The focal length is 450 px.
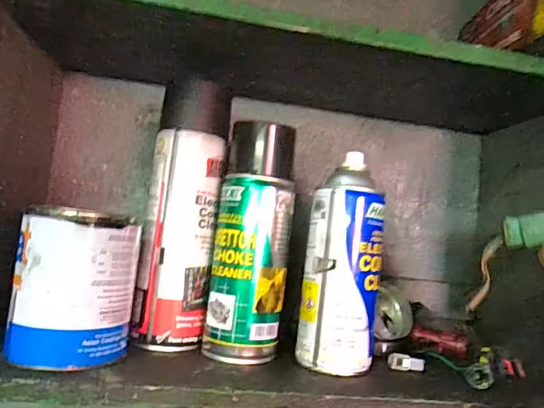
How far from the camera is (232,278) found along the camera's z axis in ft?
1.232

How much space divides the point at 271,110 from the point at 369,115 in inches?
4.63

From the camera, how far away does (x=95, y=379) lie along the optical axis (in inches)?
12.01

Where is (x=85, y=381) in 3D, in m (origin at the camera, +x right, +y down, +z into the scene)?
(-0.123, 0.117, 0.302)

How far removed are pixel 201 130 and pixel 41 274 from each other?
0.568 feet

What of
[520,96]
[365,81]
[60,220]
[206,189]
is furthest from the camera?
[365,81]

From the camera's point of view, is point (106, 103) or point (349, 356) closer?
point (349, 356)

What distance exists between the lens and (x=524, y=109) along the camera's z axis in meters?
0.456

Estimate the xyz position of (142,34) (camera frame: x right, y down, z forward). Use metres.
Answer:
(-0.141, -0.184, 0.494)

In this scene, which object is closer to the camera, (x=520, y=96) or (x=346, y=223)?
(x=346, y=223)

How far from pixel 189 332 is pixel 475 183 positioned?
379 mm

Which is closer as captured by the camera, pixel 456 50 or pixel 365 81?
pixel 456 50

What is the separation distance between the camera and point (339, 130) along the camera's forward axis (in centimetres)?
52.4

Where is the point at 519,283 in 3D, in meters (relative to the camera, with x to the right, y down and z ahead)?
(0.265, 0.085, 0.462)

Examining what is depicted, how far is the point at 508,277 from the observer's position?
0.472m

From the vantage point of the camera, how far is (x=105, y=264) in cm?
32.5

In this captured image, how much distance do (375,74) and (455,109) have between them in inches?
3.92

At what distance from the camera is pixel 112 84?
1.625 feet

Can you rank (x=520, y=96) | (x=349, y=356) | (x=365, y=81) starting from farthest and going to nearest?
(x=365, y=81) > (x=520, y=96) > (x=349, y=356)

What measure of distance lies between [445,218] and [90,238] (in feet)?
1.310

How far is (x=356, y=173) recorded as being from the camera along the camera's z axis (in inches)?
15.59

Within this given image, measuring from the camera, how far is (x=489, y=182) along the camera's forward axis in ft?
1.705

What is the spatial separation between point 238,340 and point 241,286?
44 mm
